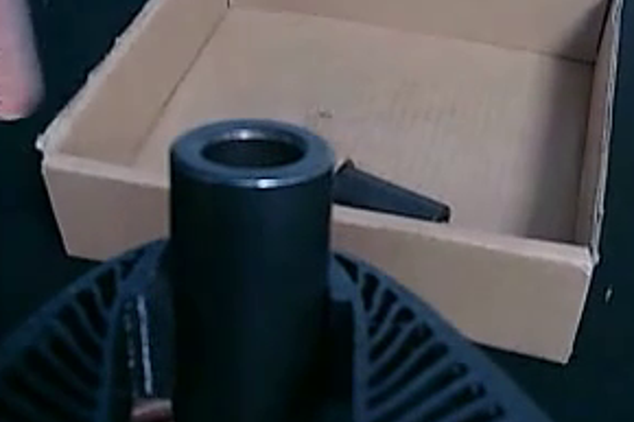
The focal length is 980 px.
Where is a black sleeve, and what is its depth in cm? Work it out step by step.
Position in the image: (250, 250)
Opposite edges: (172, 277), (327, 285)
Size in pixels = √((327 - 172)² + (285 - 277)²) = 155 px
True size ≈ 1.8 cm
Depth = focal length · true size / size in pixels = 980 · 1.8 / 155 = 11.4 cm
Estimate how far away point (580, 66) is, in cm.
37.6
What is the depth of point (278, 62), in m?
0.38
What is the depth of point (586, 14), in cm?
36.4
